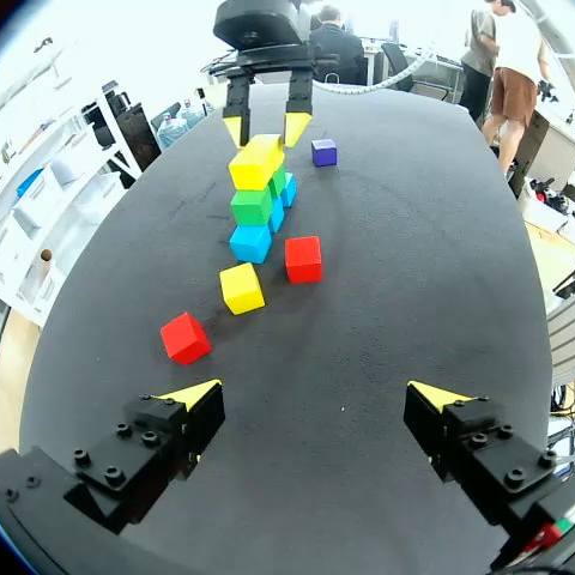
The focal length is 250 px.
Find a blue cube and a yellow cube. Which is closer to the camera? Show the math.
Blue cube: pixel (249, 242), depth ~ 22.9 cm
Yellow cube: pixel (242, 292), depth ~ 20.7 cm
Comparison: 20.7 < 22.9
Closer to the camera: yellow cube
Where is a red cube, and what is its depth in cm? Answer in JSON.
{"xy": [186, 342], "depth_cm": 18.8}
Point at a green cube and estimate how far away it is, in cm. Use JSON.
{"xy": [252, 206], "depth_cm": 21.6}
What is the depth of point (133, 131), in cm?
129.9
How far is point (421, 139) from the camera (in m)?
0.374
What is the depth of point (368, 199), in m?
0.292
